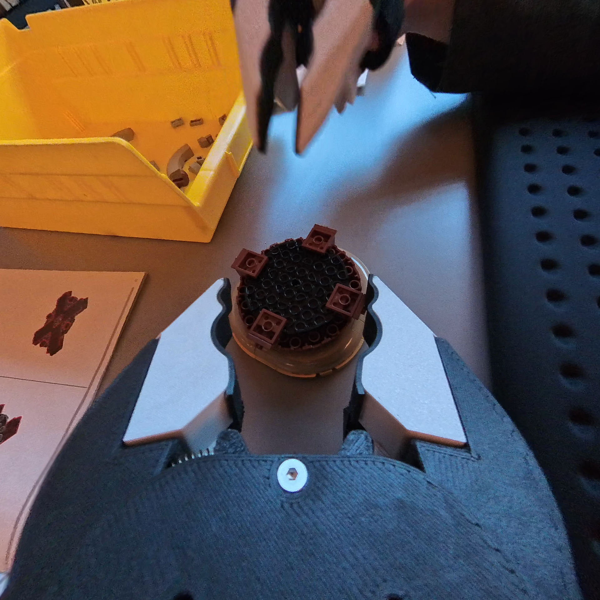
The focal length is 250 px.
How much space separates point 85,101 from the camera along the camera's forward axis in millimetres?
324

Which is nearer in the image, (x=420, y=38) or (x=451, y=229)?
(x=451, y=229)

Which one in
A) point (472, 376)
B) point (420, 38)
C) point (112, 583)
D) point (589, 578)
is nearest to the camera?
point (112, 583)

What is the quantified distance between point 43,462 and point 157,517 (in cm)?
19.3

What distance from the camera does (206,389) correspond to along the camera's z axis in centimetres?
7.2

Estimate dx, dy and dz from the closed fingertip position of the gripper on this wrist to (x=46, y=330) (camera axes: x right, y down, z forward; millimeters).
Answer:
(-210, 40, 57)

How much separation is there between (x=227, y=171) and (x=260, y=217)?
0.046 meters

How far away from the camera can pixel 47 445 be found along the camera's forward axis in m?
0.166

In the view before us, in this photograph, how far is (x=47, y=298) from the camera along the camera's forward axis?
0.225m

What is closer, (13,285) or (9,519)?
(9,519)

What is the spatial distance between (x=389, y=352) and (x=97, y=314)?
9.23 inches

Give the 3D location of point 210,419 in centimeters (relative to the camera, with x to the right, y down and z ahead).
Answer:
(-2.4, 3.2, 6.7)

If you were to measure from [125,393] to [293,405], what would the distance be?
0.350ft

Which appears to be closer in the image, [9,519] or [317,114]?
[317,114]

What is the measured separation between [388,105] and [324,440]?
1.106 ft

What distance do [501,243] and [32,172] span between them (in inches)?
12.67

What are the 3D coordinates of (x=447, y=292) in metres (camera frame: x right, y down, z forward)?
(0.104, -0.005, 0.177)

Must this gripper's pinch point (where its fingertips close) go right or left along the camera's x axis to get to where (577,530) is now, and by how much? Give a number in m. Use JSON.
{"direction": "right", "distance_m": 0.113}

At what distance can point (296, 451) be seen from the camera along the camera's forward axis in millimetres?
147

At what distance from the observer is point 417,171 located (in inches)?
9.07

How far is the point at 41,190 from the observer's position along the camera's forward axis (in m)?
0.191

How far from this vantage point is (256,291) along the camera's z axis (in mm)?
153

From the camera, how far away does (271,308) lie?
14.7cm

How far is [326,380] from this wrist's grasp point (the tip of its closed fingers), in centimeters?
6.9

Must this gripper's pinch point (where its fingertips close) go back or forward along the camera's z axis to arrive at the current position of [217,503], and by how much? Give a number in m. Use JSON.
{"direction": "back", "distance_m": 0.106}

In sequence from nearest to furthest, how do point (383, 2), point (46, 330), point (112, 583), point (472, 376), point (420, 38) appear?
1. point (112, 583)
2. point (472, 376)
3. point (383, 2)
4. point (46, 330)
5. point (420, 38)

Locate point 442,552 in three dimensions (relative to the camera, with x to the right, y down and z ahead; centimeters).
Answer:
(2.3, 4.1, 4.1)
